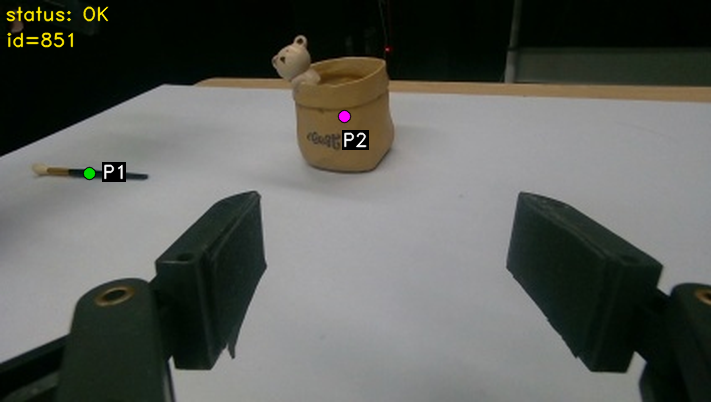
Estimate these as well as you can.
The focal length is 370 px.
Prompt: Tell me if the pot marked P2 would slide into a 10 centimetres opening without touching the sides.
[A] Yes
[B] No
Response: A

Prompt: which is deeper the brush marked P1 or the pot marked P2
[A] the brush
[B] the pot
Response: A

